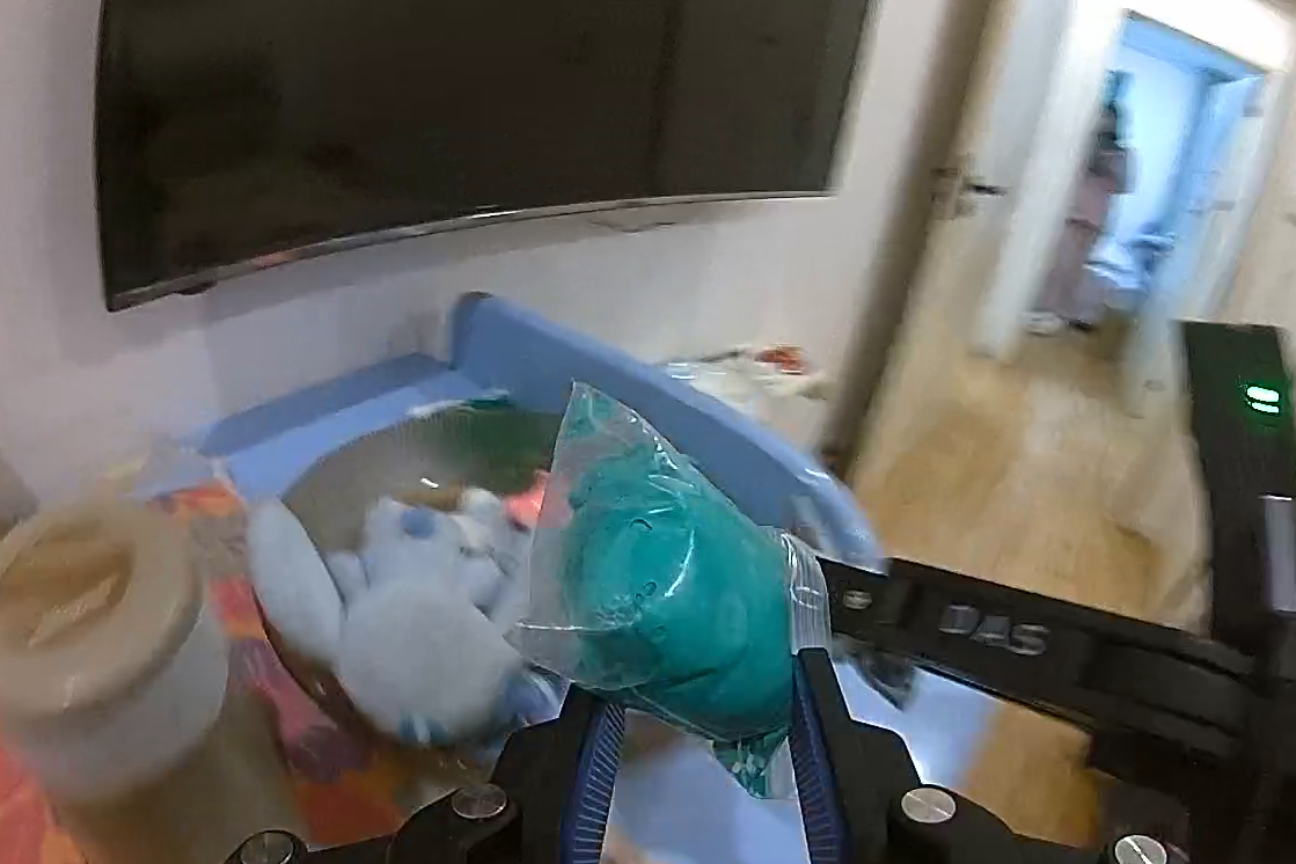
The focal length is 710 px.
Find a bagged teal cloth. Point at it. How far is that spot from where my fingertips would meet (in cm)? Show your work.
Where the fingertips would meet: at (698, 669), depth ≈ 13.1 cm
Bagged teal cloth: at (665, 599), depth ≈ 9.0 cm
Forward = object depth - fingertip depth = 9.0 - 13.1 = -4.1 cm
Right of the fingertips ≈ -0.4 cm
Down from the fingertips ≈ -2.0 cm
Distance = √(forward² + right² + down²) = √((-4.1)² + (-0.4)² + (-2.0)²) = 4.6 cm
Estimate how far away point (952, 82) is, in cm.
141.3
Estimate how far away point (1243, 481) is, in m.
0.113
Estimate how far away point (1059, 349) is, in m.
4.290
